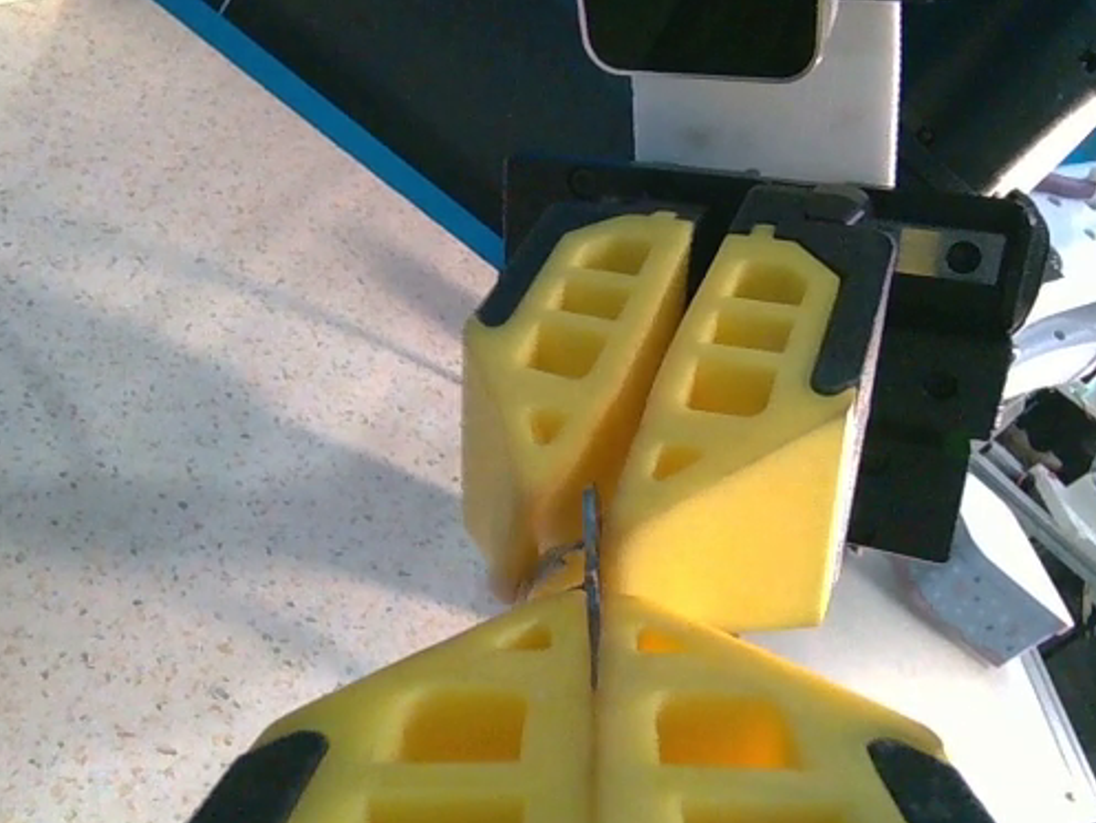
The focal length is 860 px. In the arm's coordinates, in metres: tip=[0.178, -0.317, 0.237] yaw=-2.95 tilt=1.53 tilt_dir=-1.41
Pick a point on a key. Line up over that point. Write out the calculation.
Key: pixel (589, 574)
Spot straight below the gripper: below the image
Gap right in the image ≈ -0.007 m
Gap up in the image ≈ 0.000 m
Image right, in the arm's axes = (cos(yaw), sin(yaw)) = (cos(-2.95), sin(-2.95)) = (-0.982, -0.190)
Image up, in the arm's axes = (-sin(yaw), cos(yaw)) = (0.190, -0.982)
Move = gap right × image right + gap up × image up = -0.007 × (-0.982, -0.190) + 0.000 × (0.190, -0.982) = (0.007, 0.001) m
Target = tip + move = (0.178, -0.317) + (0.007, 0.001) = (0.185, -0.316) m
Distance to move = √(0.007² + 0.001²) = 0.007 m
Lined up before the move (within 0.02 m)? 0.007 < 0.02, so yes
